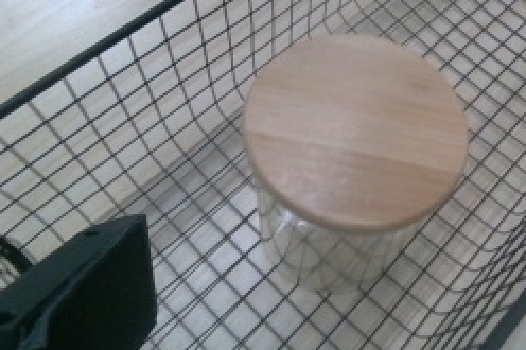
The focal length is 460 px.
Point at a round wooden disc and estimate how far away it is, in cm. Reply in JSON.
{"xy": [357, 126], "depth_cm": 13.5}
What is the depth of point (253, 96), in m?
0.136
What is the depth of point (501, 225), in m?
0.223
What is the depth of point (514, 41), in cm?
27.3
